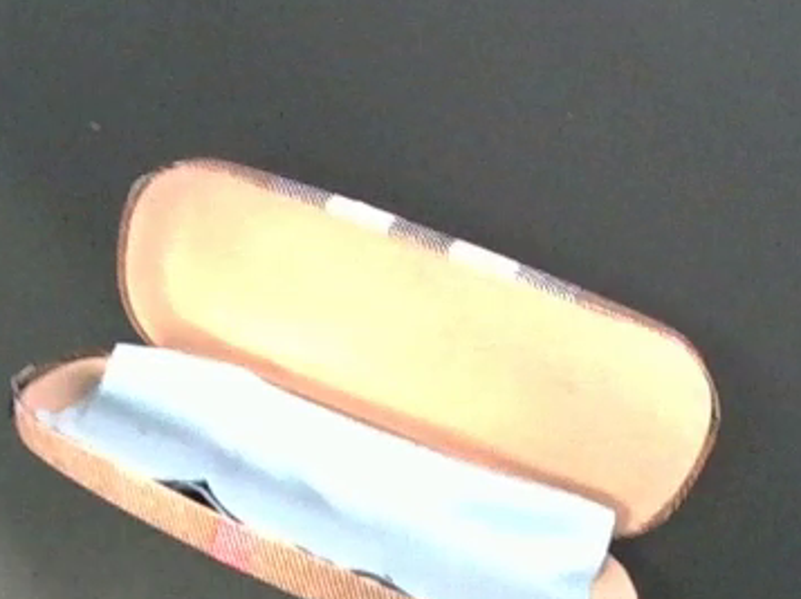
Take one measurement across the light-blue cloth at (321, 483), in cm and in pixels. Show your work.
Actual size ≈ 13.4 cm
Edge pixels: (90, 395), (589, 585)
Size in pixels = √((589 - 90)² + (585 - 395)²) = 534 px
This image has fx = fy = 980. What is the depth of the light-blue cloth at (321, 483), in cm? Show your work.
Distance = focal length × actual size / size in pixels = 980 × 13.4 / 534 = 24.6 cm
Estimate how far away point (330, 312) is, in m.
0.25
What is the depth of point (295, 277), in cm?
25.3
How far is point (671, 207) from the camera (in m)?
0.30
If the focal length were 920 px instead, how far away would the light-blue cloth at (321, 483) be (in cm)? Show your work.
Distance = focal length × actual size / size in pixels = 920 × 13.4 / 534 = 23.1 cm
